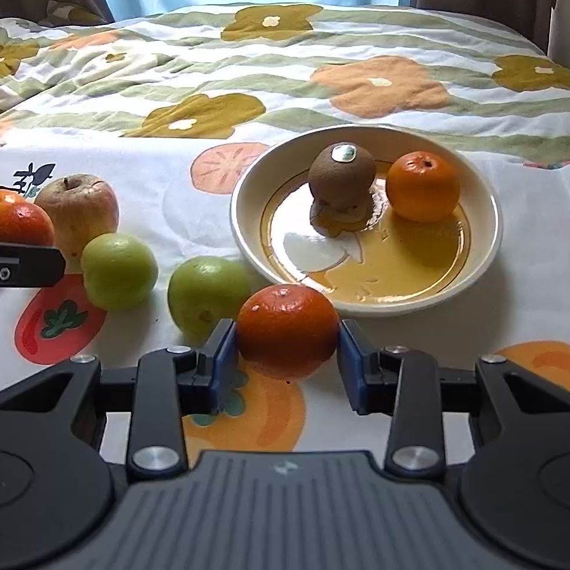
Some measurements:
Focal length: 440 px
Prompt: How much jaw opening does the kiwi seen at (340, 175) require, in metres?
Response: Close to 0.048 metres.

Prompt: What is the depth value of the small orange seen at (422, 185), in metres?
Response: Roughly 0.306 metres from the viewpoint.

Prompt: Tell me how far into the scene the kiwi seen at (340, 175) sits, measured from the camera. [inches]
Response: Around 12.9 inches.

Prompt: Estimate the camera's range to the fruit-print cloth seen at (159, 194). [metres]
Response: 0.388 metres.

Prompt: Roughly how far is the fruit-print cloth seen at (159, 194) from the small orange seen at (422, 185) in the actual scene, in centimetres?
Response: The distance is about 22.7 centimetres.

